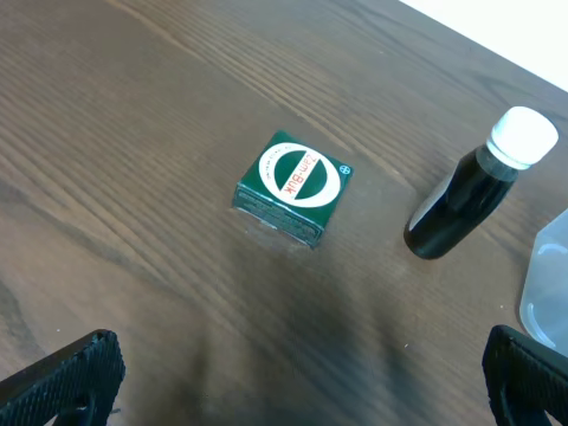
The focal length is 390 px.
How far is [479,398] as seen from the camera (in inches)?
8.71

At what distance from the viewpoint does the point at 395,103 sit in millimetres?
385

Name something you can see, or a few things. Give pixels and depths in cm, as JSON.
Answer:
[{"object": "wooden desk", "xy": [53, 178], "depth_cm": 24.2}, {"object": "dark bottle", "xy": [469, 202], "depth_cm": 23.0}, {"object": "small green box", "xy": [291, 188], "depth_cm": 24.8}]

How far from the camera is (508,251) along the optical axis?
0.299 metres

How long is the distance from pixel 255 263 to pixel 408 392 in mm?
116

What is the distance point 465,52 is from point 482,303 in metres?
0.378

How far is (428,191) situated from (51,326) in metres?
0.278

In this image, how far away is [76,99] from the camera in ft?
0.937

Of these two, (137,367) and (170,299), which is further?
(170,299)

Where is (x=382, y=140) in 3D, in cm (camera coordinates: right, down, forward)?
(8.9, -6.5, 34.3)

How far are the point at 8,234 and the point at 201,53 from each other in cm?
22.6

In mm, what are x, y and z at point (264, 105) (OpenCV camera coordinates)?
(-17, -92, 333)

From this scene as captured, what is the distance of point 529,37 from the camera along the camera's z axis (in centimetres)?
49.8

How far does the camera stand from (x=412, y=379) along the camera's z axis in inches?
8.63

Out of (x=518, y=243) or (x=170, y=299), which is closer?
(x=170, y=299)

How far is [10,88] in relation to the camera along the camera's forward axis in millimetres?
277

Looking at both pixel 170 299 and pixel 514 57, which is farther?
pixel 514 57

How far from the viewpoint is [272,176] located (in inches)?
9.84
